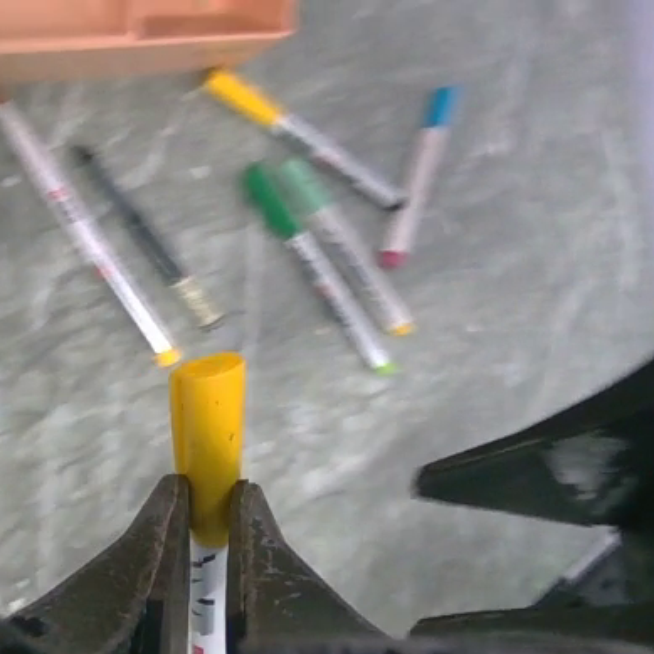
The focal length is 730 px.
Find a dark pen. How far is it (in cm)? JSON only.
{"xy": [177, 278], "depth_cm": 34.3}
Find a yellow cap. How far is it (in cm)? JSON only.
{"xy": [241, 96], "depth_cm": 35.1}
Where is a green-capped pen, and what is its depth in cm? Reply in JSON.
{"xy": [261, 189], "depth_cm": 36.3}
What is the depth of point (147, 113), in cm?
33.3
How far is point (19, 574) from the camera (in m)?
0.307
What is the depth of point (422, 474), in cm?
26.5
